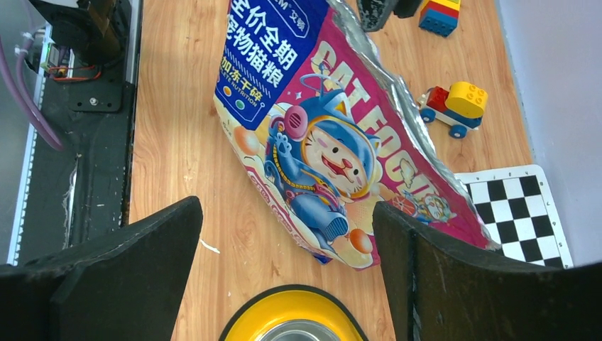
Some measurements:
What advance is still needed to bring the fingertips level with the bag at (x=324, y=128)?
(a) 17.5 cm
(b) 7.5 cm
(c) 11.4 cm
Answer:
(c)
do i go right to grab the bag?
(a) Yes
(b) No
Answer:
(a)
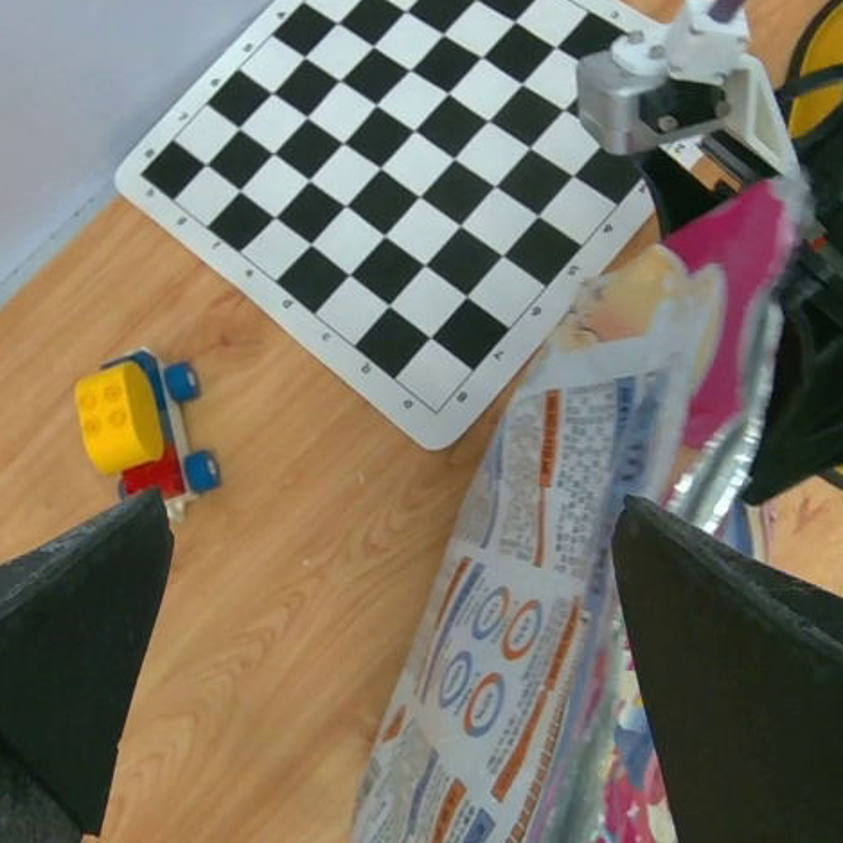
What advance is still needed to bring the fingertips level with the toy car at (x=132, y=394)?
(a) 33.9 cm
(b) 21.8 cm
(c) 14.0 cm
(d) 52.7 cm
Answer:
(b)
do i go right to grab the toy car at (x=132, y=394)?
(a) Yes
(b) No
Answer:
(b)
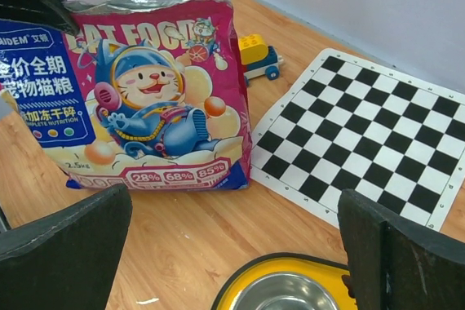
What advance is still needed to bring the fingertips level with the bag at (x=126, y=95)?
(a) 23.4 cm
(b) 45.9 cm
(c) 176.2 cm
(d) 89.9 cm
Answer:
(a)
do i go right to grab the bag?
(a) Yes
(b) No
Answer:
(b)
